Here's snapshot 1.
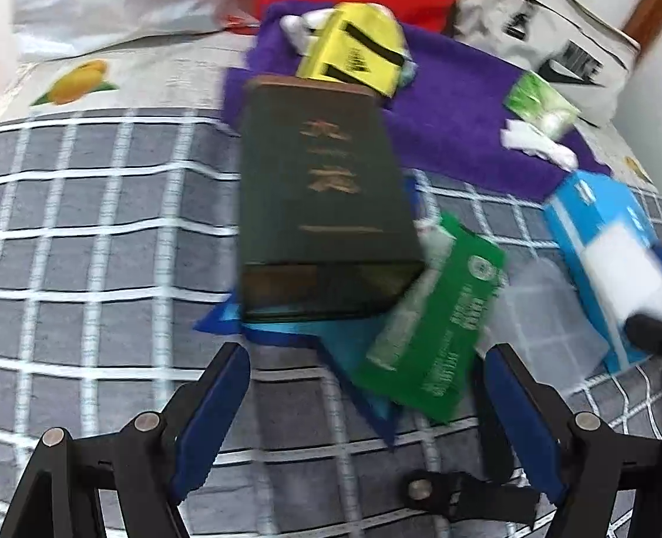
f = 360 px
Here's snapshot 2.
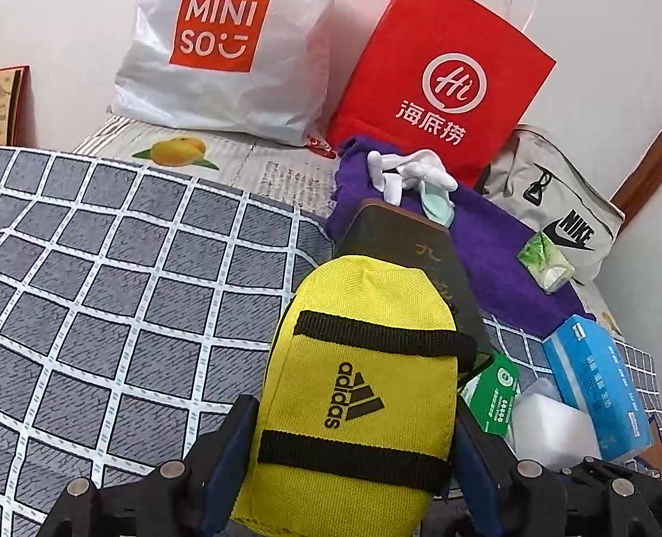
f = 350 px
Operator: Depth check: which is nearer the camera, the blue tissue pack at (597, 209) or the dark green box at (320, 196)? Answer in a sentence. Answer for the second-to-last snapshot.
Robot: Measured from the camera, the closer of the blue tissue pack at (597, 209) and the dark green box at (320, 196) is the dark green box.
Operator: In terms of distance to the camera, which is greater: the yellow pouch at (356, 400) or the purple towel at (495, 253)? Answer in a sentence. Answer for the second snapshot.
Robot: Between the purple towel at (495, 253) and the yellow pouch at (356, 400), the one that lies farther from the camera is the purple towel.
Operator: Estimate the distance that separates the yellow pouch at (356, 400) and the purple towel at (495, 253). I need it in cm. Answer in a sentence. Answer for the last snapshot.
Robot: distance from the yellow pouch at (356, 400) to the purple towel at (495, 253) is roughly 38.1 centimetres
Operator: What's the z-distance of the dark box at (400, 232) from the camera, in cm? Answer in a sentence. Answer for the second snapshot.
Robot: In camera coordinates, the dark box at (400, 232) has a depth of 22.2 centimetres.
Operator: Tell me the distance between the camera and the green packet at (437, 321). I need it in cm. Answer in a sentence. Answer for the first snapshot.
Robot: The camera is separated from the green packet at (437, 321) by 19.0 centimetres.
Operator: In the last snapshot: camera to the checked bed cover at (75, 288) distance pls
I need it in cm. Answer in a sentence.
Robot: Relative to the camera, the checked bed cover at (75, 288) sits at a depth of 16.6 centimetres.
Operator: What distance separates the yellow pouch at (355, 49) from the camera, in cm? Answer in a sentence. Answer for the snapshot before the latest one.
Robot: The distance between the lens and the yellow pouch at (355, 49) is 24.7 centimetres.
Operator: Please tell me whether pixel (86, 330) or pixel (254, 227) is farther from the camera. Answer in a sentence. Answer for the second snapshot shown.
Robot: In terms of distance to the camera, between pixel (86, 330) and pixel (254, 227) the larger belongs to pixel (254, 227).
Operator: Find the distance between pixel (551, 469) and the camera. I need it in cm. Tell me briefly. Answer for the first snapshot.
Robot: The depth at pixel (551, 469) is 6.0 centimetres.
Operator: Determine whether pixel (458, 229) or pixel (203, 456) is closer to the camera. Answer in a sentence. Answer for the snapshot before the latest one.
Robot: Between pixel (458, 229) and pixel (203, 456), the one more in the foreground is pixel (203, 456).
